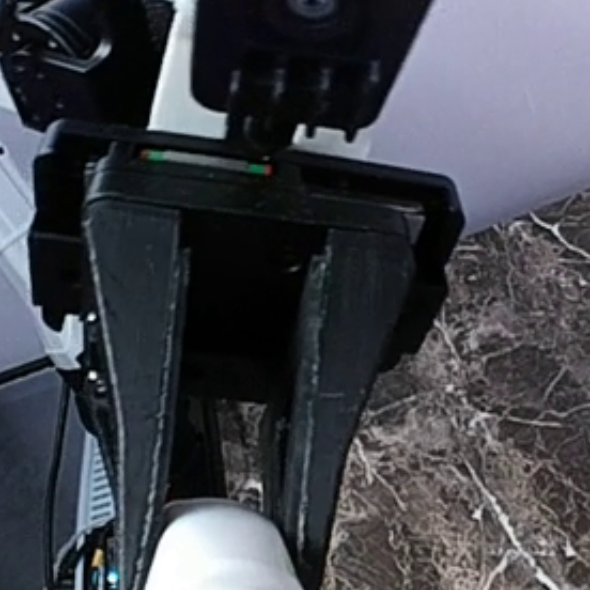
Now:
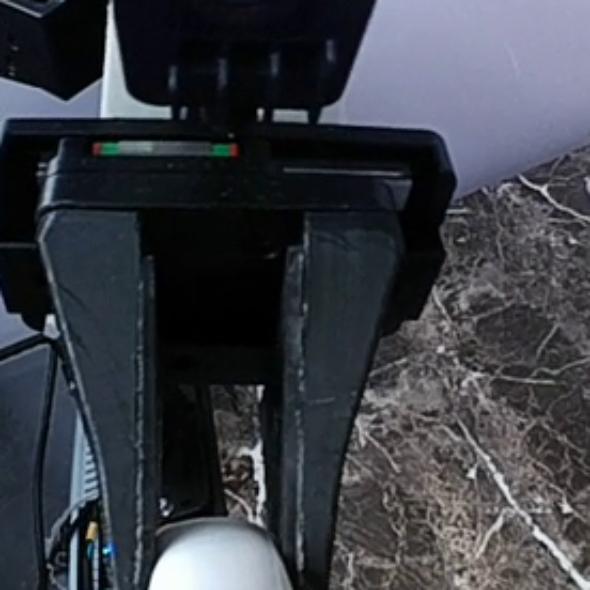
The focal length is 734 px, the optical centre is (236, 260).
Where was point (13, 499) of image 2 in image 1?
[19, 522]
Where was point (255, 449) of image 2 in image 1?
[261, 480]
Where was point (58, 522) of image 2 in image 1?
[65, 548]
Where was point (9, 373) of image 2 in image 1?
[16, 394]
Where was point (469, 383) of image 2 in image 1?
[476, 424]
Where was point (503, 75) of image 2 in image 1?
[518, 113]
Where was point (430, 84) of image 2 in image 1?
[446, 120]
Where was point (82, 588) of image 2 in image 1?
out of view
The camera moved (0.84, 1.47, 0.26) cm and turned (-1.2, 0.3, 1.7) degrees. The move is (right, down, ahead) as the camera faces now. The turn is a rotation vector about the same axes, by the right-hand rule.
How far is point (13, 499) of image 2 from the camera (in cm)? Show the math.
Same point in image 1: (19, 522)
Lens distortion: too large to triangulate
Depth by eye ≈ 60.4 cm
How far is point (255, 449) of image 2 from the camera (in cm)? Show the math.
Same point in image 1: (261, 480)
Lens distortion: too large to triangulate
Depth by eye ≈ 55.3 cm
